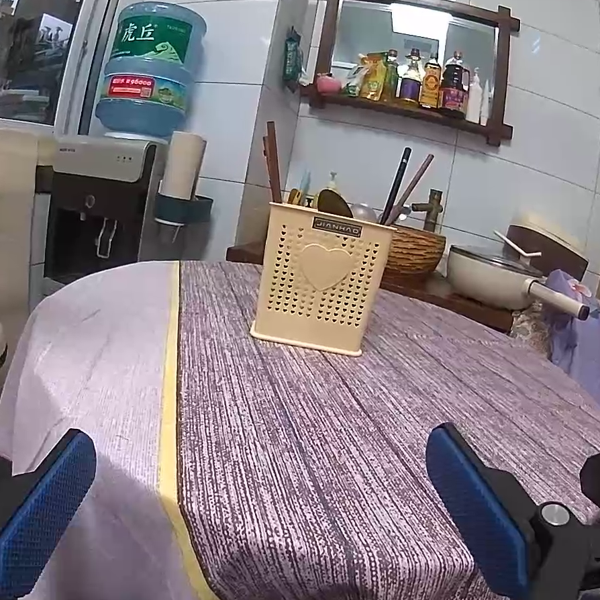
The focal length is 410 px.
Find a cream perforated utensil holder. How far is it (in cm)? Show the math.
Position in the image: (325, 263)
Opposite edges: (263, 269), (377, 290)
Apparent size = sqrt((377 - 263)**2 + (290 - 269)**2) = 116 px
Actual size ~ 13.0 cm
Depth = focal length * actual size / apparent size = 410 * 13.0 / 116 = 45.9 cm
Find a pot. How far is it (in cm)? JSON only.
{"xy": [507, 284], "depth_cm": 89.1}
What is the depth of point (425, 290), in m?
1.01
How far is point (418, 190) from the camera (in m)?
1.33
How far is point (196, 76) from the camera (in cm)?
109.0
